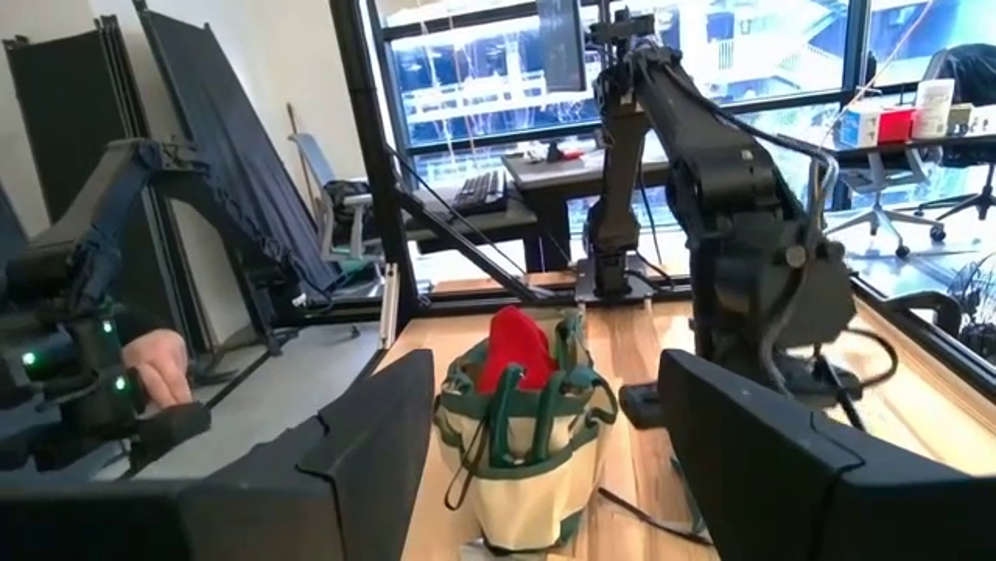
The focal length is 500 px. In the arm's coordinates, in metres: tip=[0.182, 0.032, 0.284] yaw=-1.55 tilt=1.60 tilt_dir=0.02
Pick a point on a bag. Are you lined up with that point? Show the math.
Bag: at (522, 429)
Where the gripper would land if lowered vertically: below the picture
Offset right in the picture ≈ -0.027 m
Offset up in the picture ≈ 0.214 m
Picture right, in the arm's axes = (cos(yaw), sin(yaw)) = (cos(-1.55), sin(-1.55)) = (0.021, -1.000)
Picture up, in the arm's axes = (-sin(yaw), cos(yaw)) = (1.000, 0.021)
Move = offset right × picture right + offset up × picture up = -0.027 × (0.021, -1.000) + 0.214 × (1.000, 0.021) = (0.213, 0.031) m
Goal = tip + move = (0.182, 0.032) + (0.213, 0.031) = (0.395, 0.063) m
Length of the move = √(0.213² + 0.031²) = 0.215 m
Lined up (within 0.02 m)? 0.215 ≥ 0.02, so no
